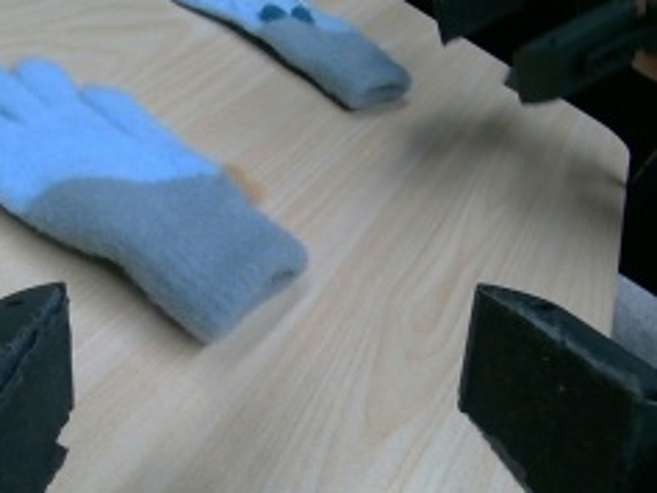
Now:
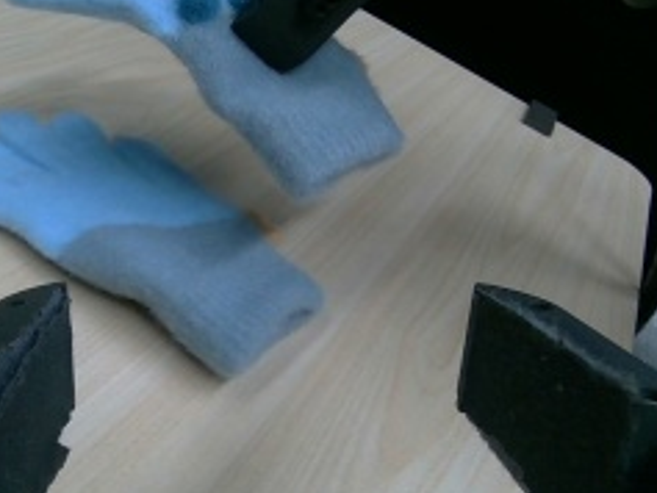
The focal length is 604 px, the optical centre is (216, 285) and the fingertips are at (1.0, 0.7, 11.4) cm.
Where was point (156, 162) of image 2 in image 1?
[132, 112]
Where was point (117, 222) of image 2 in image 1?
[89, 176]
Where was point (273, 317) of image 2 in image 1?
[255, 278]
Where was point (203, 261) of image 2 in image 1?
[182, 218]
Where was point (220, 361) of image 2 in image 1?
[200, 324]
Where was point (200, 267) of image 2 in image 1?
[179, 224]
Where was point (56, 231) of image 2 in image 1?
[22, 184]
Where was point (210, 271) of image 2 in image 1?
[190, 229]
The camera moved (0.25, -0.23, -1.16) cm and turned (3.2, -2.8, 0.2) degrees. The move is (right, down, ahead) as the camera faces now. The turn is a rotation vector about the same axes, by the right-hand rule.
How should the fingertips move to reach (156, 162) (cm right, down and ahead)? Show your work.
Same point in image 1: (132, 112)
Lens distortion: small
With the camera's turn undone = (132, 112) rotated by (-3.2, 2.8, -0.2) degrees = (162, 149)
Shift in y = 149 − 162 = -13 px
Pixels from centre = 149 − 285 = -136 px
Depth = (focal length × move down − pixels from centre × move ahead) / shift = (604 × (-0.23) − (-136) × (-1.16)) / (-13) = (-138.92 − 157.76) / (-13) = -296.68 / (-13) = 22.8 cm
Right of the camera = (x − centre x) × depth / focal length = (156 − 216) × 22.8 / 604 = -2.3 cm
Down from the camera = (y − centre y) × depth / focal length = (162 − 285) × 22.8 / 604 = -4.6 cm
From the fingertips = (right, down, depth) − fingertips = (-2.3, -4.6, 22.8) − (1.0, 0.7, 11.4) = (-3.3, -5.3, 11.4) cm
Between the fingers? no
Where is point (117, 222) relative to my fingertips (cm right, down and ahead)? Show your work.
Same point in image 1: (89, 176)
Lens distortion: small, but the shift is too small to rely on once the turn is undone
Depth ≈ 19.5 cm
Right of the camera = (x − centre x) × depth / focal length = (117 − 216) × 19.5 / 604 = -3.2 cm
Down from the camera = (y − centre y) × depth / focal length = (222 − 285) × 19.5 / 604 = -2.0 cm
From the fingertips = (right, down, depth) − fingertips = (-3.2, -2.0, 19.5) − (1.0, 0.7, 11.4) = (-4.2, -2.7, 8.1) cm
Between the fingers? no
